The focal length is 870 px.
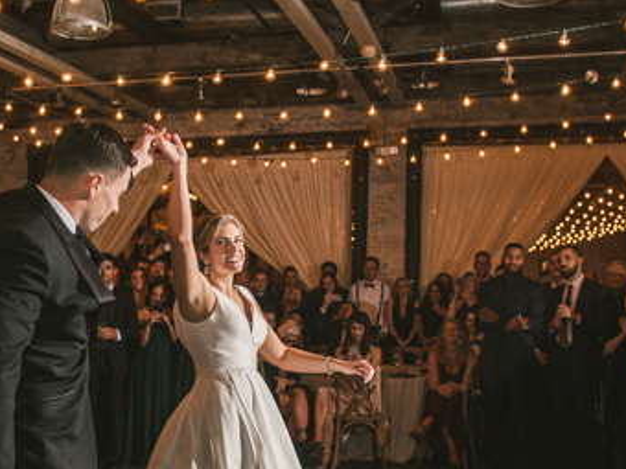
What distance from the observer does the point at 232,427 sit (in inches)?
102

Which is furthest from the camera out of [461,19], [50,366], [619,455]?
[461,19]

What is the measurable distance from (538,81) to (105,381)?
624 centimetres

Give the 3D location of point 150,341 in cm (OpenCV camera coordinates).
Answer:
(-131, 86, 688)

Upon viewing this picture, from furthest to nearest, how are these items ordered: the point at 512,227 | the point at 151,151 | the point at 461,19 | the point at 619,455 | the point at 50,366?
the point at 512,227
the point at 461,19
the point at 619,455
the point at 151,151
the point at 50,366

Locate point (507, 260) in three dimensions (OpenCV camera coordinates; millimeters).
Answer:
(1668, 241, 7750)

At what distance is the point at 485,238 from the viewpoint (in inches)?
422

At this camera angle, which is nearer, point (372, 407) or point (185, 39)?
point (372, 407)

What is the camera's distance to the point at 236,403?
2654 millimetres

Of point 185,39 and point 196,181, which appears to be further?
point 196,181

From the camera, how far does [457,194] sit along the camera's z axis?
10.9m

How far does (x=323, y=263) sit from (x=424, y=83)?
8.26 feet

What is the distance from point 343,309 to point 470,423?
5.43 ft

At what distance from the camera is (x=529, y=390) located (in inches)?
253

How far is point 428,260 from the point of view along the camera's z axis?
10.9m

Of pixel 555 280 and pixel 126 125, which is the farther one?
pixel 126 125

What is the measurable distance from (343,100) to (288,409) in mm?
5164

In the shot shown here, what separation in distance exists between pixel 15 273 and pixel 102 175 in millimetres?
362

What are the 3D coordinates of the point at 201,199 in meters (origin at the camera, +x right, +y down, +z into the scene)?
(-1.52, -0.46, 11.84)

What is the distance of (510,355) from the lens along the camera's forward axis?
259 inches

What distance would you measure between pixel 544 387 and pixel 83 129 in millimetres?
5418

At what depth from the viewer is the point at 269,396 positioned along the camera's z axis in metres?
2.82

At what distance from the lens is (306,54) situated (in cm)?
914
